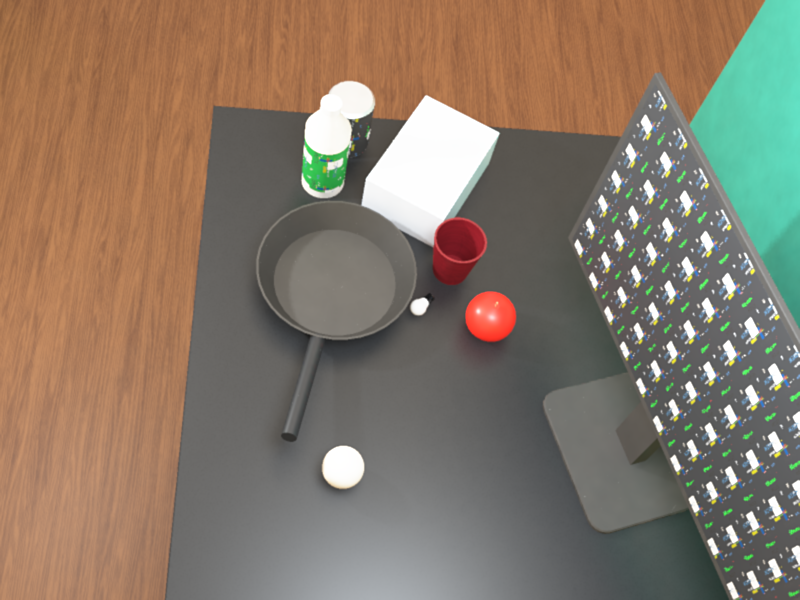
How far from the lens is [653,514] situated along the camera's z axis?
4.580 feet

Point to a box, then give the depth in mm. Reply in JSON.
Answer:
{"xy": [429, 169], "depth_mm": 1542}

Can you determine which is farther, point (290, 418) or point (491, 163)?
point (491, 163)

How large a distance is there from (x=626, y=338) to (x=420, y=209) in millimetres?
375

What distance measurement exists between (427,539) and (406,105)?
5.075ft

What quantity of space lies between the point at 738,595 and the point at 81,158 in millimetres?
1848

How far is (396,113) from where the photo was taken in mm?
2625

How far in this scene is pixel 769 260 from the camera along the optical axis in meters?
1.421

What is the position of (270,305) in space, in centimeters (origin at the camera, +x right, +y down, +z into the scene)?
(-18.7, 0.8, 143.4)

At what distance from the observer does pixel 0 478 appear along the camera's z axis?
6.654ft

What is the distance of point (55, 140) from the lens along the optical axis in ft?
8.007

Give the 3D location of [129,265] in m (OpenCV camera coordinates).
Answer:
(-0.628, -0.080, 2.302)

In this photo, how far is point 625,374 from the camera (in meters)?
1.498

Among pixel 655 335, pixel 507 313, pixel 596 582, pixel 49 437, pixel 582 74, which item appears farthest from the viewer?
pixel 582 74

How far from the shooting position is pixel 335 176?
154.7 centimetres

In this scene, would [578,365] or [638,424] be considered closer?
[638,424]

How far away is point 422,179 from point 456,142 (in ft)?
0.312

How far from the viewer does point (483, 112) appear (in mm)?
2666

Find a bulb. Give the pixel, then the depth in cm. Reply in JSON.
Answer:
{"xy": [421, 304], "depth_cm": 149.3}
